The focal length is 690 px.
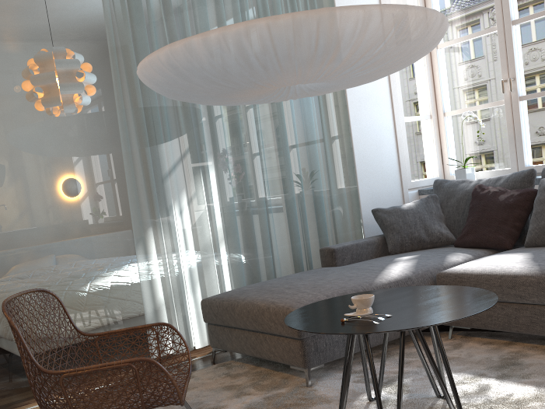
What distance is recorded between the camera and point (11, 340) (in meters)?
3.64

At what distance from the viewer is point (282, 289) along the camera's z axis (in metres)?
3.80

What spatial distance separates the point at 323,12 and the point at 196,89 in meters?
0.72

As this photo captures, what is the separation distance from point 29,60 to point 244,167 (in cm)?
148

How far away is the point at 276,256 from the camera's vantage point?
4.68 m

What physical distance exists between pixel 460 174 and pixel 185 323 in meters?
2.41

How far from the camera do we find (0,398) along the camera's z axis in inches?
141

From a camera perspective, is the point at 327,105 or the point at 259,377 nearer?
the point at 259,377

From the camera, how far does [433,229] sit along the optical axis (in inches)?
183

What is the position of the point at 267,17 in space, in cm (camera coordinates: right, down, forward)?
(-2, -70, 266)

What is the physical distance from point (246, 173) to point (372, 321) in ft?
7.26

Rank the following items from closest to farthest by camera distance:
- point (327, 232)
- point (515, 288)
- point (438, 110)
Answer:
point (515, 288)
point (327, 232)
point (438, 110)

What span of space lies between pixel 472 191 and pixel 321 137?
1108 millimetres

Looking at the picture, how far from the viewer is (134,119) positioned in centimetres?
414

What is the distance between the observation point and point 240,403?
3236mm

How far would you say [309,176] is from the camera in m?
4.88

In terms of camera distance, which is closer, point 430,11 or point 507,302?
point 430,11

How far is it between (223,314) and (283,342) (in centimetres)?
54

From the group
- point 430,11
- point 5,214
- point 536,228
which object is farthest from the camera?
point 536,228

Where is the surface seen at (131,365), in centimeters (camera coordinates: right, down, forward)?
(-54, 61, 255)

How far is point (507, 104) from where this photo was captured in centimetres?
514

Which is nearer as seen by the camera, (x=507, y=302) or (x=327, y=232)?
(x=507, y=302)

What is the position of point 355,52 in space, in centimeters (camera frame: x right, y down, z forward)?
(34, -61, 286)
